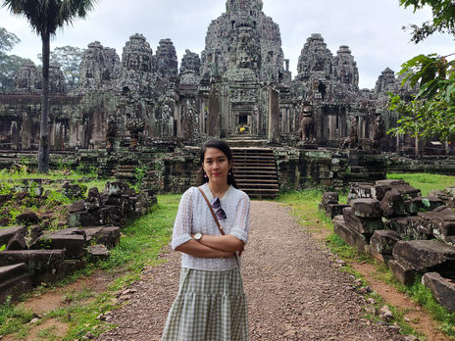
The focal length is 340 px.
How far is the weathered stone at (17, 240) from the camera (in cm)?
447.3
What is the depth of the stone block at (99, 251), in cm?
516.2
